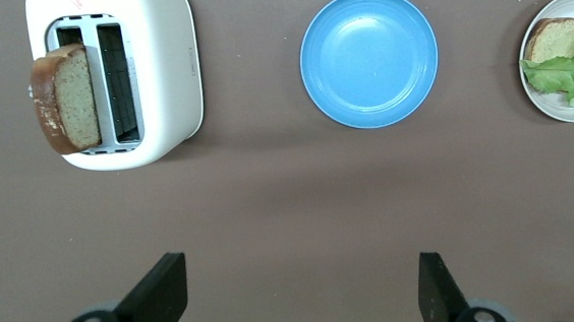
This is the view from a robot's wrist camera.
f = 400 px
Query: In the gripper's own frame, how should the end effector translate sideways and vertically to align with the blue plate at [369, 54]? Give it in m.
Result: Right by 0.070 metres, up by 0.110 metres.
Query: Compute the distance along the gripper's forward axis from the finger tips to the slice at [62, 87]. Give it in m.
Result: ~0.215 metres.
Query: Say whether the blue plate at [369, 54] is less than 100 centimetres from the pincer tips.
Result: Yes.
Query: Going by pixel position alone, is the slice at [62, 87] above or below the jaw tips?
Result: Above.
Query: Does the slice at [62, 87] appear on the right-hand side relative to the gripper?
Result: No.
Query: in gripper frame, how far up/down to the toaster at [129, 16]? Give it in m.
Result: Up by 0.140 metres.
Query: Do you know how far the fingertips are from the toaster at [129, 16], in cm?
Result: ~35.5 centimetres.
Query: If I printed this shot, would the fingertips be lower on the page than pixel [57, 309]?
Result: No.
